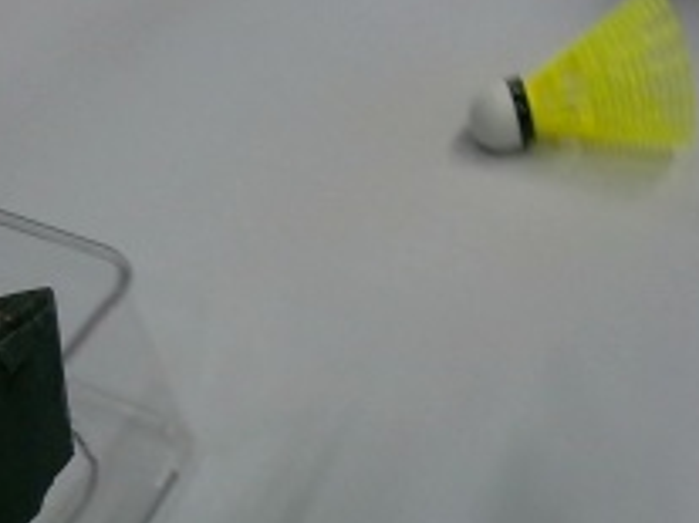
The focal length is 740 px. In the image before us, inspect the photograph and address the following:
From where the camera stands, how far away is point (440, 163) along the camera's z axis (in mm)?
306

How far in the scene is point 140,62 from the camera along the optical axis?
0.367m

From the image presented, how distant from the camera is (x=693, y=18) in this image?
0.376 meters

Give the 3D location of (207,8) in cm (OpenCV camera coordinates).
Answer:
(-7.6, -13.6, 40.0)

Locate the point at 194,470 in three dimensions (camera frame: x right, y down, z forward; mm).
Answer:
(-46, 63, 217)

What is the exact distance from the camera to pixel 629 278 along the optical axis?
261 millimetres

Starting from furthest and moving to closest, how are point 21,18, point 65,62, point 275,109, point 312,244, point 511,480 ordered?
1. point 21,18
2. point 65,62
3. point 275,109
4. point 312,244
5. point 511,480

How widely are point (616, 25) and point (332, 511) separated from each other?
212 mm

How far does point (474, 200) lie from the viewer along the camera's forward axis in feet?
0.953

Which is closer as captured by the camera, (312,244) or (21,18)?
(312,244)

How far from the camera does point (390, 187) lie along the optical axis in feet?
0.977

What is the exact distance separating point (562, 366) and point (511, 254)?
1.99 inches

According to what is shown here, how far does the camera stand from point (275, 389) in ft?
0.769

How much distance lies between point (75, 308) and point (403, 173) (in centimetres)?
13.7

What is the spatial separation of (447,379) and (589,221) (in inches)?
3.66

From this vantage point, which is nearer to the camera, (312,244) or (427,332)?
(427,332)

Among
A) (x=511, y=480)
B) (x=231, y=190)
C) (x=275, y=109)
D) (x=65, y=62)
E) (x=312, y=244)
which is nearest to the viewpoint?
(x=511, y=480)

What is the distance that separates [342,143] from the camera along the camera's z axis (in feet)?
1.043

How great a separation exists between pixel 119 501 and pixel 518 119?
200mm

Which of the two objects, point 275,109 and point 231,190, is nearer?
point 231,190

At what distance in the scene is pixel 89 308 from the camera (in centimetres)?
26.1

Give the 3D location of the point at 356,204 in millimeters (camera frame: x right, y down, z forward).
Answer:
(3, -22, 292)

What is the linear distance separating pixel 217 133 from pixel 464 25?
14.4cm
